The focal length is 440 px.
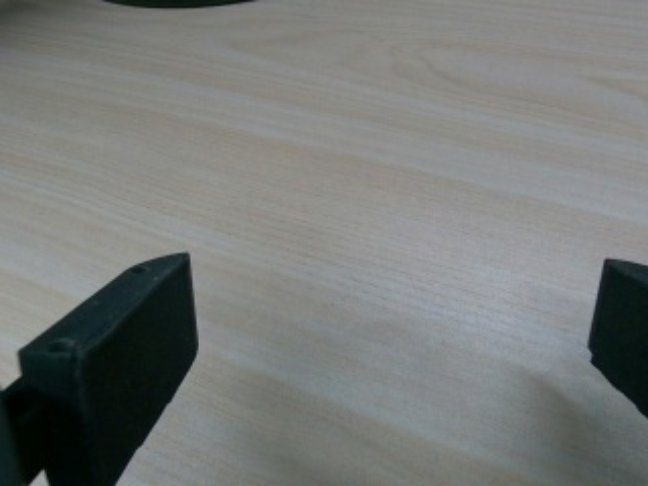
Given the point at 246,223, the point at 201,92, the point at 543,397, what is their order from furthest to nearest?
the point at 201,92 → the point at 246,223 → the point at 543,397

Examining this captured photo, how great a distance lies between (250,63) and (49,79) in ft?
0.321

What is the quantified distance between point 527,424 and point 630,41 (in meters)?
0.177

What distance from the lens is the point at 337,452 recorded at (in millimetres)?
113

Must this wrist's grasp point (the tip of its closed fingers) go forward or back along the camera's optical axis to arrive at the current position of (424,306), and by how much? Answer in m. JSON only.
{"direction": "forward", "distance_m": 0.021}

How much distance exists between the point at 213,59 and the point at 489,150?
0.135m

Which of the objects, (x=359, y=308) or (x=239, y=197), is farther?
(x=239, y=197)

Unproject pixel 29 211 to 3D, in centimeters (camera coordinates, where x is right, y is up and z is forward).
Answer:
(-11.2, 1.2, 17.4)

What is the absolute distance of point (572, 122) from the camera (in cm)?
16.5

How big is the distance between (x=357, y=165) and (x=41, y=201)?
12.3cm

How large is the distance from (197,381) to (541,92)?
0.169m

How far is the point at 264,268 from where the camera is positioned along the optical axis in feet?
0.483

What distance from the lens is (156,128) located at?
0.626ft

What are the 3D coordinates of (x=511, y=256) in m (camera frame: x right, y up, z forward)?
(0.060, -0.004, 0.138)

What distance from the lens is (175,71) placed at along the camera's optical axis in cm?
21.0

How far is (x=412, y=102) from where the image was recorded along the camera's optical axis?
18.1 centimetres

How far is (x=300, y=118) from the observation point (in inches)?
7.22

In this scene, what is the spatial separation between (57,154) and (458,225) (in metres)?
0.165

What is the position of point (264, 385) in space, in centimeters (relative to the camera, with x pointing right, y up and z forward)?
(-1.7, -4.0, 12.5)

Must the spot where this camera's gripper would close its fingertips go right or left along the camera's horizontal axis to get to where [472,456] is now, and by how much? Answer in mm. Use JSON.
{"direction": "right", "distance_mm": 21}

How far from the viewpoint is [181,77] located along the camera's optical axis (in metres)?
0.208

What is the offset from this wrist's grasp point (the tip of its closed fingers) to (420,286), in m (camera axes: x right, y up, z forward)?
(0.014, -0.007, 0.024)

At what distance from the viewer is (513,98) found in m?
0.176

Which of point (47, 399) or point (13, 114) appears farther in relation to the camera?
point (13, 114)

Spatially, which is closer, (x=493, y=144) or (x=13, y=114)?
(x=493, y=144)

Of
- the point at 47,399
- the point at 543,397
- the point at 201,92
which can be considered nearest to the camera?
the point at 47,399

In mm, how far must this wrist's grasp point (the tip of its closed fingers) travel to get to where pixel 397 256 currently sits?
33
